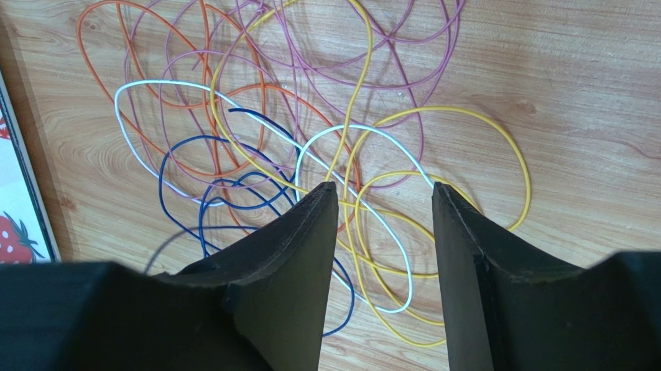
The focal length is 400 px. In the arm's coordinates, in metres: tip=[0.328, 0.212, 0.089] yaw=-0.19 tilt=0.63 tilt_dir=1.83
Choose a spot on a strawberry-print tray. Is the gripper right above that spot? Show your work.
Strawberry-print tray: pixel (23, 241)
Going straight down, the gripper lands at: (425, 136)
Error right in the picture ≈ -0.379 m
Error up in the picture ≈ -0.133 m
Picture right, in the arm's axes = (cos(yaw), sin(yaw)) = (cos(-0.19), sin(-0.19)) = (0.982, -0.189)
Picture up, in the arm's axes = (-sin(yaw), cos(yaw)) = (0.189, 0.982)
Move = error right × picture right + error up × picture up = -0.379 × (0.982, -0.189) + (-0.133) × (0.189, 0.982) = (-0.397, -0.059) m
Target = tip + move = (0.328, 0.212) + (-0.397, -0.059) = (-0.069, 0.153) m
Distance to move = √((-0.397)² + (-0.059)²) = 0.401 m
Lined up (within 0.02 m)? 0.401 ≥ 0.02, so no
